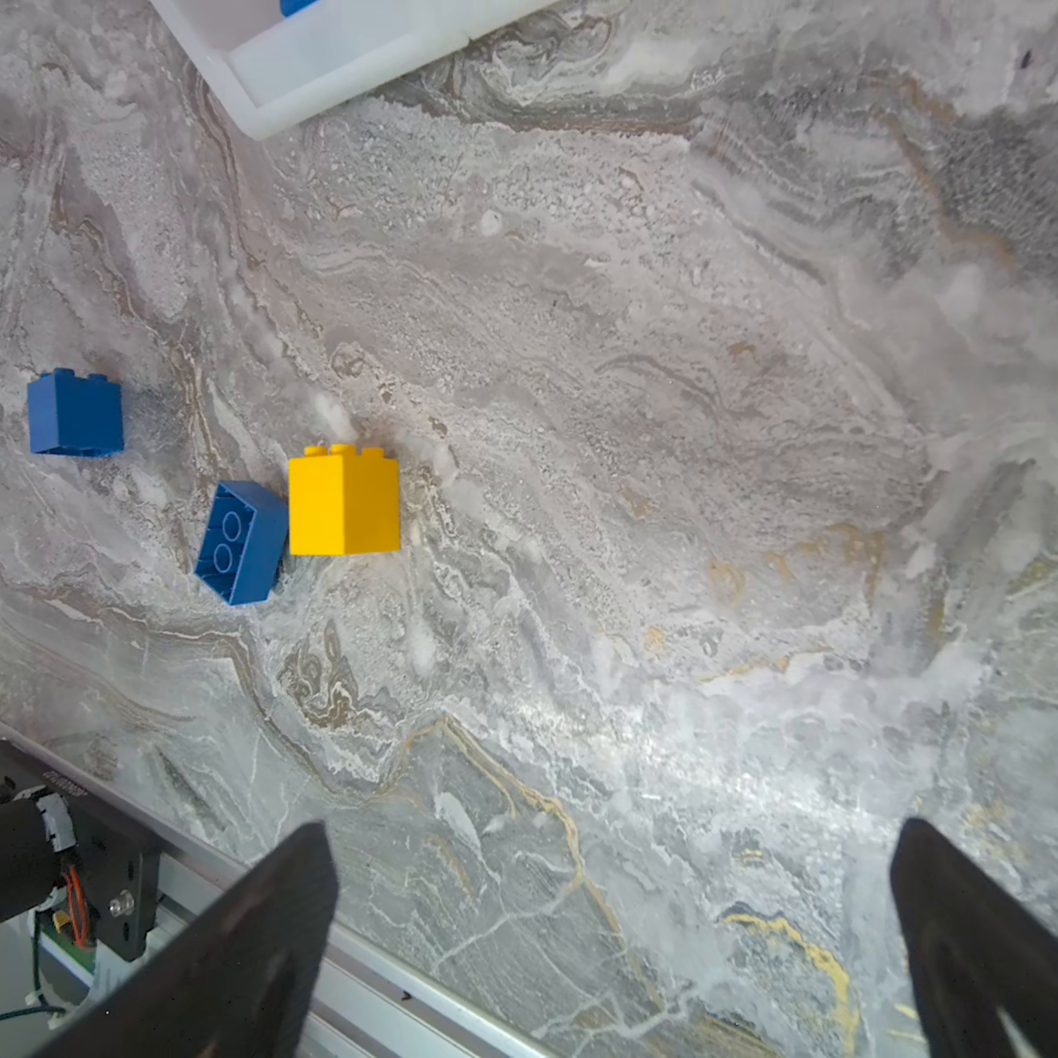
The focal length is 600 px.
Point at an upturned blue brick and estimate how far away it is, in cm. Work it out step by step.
Pixel: (240, 541)
Endpoints: (205, 534), (285, 555)
Size in pixels = √((285 − 205)² + (555 − 534)²) = 83 px
Physical size ≈ 4.2 cm
Distance from the camera = focal length × physical size ÷ size in pixels = 600 × 4.2 ÷ 83 = 30.4 cm
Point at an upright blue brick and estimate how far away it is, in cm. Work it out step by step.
Pixel: (75, 412)
Endpoints: (75, 374), (75, 457)
Size in pixels = 457 − 374 = 83 px
Physical size ≈ 4.5 cm
Distance from the camera = focal length × physical size ÷ size in pixels = 600 × 4.5 ÷ 83 = 32.5 cm
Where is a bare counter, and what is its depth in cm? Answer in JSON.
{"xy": [765, 458], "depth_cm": 20.1}
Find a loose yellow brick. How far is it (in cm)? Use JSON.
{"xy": [344, 501], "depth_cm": 24.1}
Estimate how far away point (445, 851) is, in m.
0.260
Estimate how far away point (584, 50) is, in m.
0.228
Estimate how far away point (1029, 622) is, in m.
0.171
